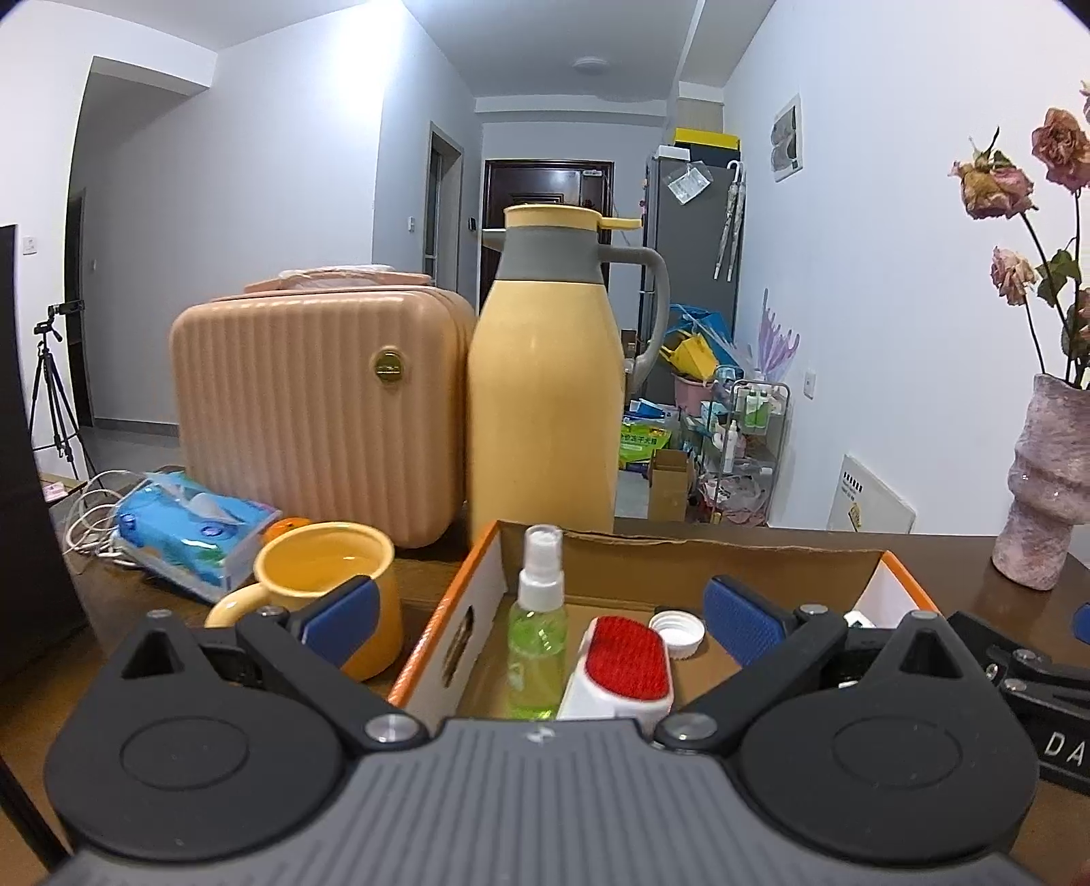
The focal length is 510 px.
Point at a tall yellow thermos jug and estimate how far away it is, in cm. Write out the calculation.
Pixel: (546, 395)
Opposite edges: (467, 359), (626, 400)
Span in the image = √((626 − 467)² + (400 − 359)²) = 164 px
True span ≈ 13.9 cm
Distance = focal length × true span ÷ span in the image = 510 × 13.9 ÷ 164 = 43.2 cm
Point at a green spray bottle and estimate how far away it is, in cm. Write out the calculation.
Pixel: (539, 634)
Opposite edges: (508, 622), (567, 623)
Span in the image = √((567 − 508)² + (623 − 622)²) = 59 px
True span ≈ 3.0 cm
Distance = focal length × true span ÷ span in the image = 510 × 3.0 ÷ 59 = 25.9 cm
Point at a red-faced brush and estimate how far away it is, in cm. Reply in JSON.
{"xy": [625, 663], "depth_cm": 25.6}
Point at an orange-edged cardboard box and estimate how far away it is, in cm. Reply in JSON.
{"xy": [689, 561], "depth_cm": 37.2}
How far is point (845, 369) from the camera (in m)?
1.377
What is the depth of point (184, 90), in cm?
205.5
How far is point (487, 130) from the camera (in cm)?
393.8
